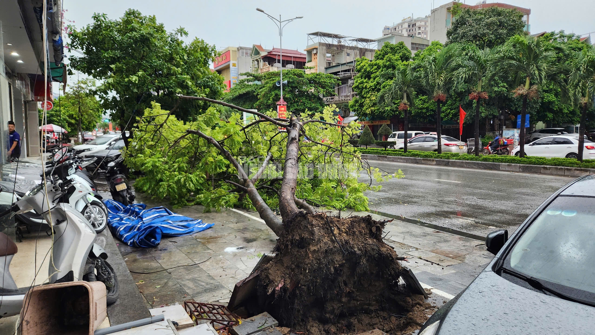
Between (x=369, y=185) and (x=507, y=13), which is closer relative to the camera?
(x=369, y=185)

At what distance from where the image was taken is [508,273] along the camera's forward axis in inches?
90.0

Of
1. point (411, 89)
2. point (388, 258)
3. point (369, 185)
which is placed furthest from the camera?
point (411, 89)

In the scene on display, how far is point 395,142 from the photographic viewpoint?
27.0 metres

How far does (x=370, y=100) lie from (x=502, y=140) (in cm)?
1251

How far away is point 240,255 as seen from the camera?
202 inches

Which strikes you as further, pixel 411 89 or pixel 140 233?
pixel 411 89

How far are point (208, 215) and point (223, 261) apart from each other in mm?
2764

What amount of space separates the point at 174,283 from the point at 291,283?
6.68 feet

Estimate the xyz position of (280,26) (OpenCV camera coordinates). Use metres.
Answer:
(-1.30, -10.70, 28.08)

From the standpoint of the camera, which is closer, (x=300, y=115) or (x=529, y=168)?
(x=300, y=115)

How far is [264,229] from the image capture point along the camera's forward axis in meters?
6.45

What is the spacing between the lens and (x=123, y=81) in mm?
10477

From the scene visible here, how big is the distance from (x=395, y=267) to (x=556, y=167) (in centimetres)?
1450

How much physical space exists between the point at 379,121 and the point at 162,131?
31.1 meters

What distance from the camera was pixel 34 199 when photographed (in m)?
3.52

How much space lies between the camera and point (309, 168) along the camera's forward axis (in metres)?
7.40

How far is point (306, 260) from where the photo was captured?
111 inches

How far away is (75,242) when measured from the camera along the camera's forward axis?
3359 mm

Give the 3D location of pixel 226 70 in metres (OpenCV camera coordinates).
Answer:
(-13.79, -18.74, 71.38)

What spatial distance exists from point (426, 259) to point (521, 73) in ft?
47.9

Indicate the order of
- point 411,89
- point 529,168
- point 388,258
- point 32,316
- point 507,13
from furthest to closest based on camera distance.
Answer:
point 507,13 > point 411,89 > point 529,168 > point 388,258 > point 32,316

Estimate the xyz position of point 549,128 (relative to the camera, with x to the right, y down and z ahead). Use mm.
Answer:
(19121, -2941, 27938)
